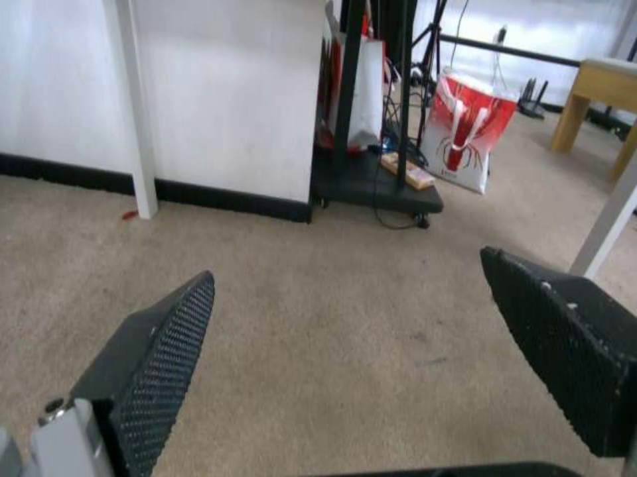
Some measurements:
The camera is separated from the small red-and-white paper bag at x=467, y=132 by 122 centimeters.
The depth at the spot at pixel x=553, y=166 is 173 centimeters.
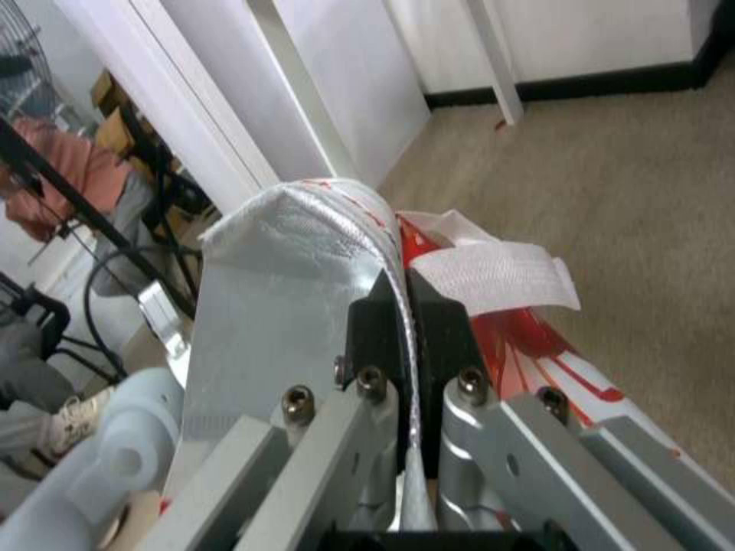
The camera is separated from the spot at pixel x=370, y=112 by 138 centimeters.
The depth at the spot at pixel x=374, y=130 is 140 centimeters.
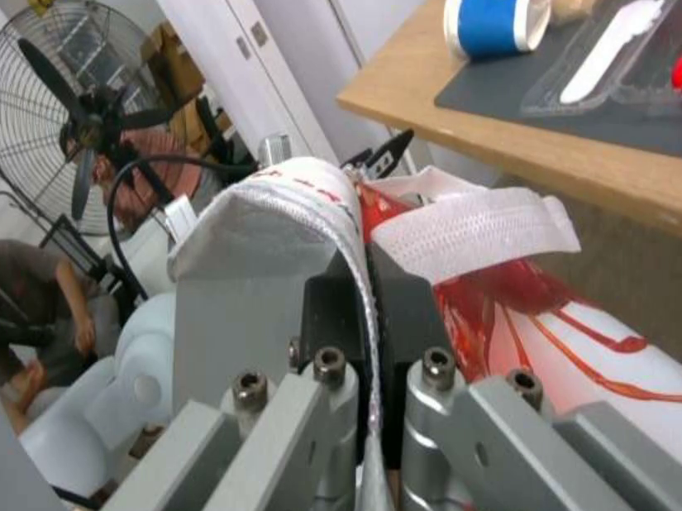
The camera is separated from the white strap handle at x=473, y=228 by 17 centimeters.
The depth at the spot at pixel x=443, y=502 is 9 centimeters.
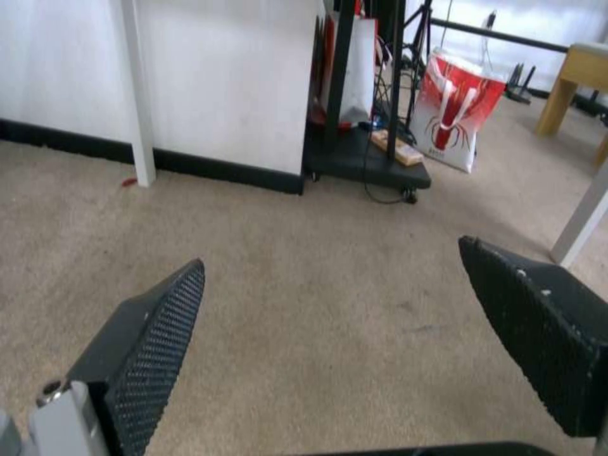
The camera is separated from the red-and-white paper bag at x=453, y=114 by 120 centimeters.
The depth at the black cart at x=364, y=158 is 101 centimeters.
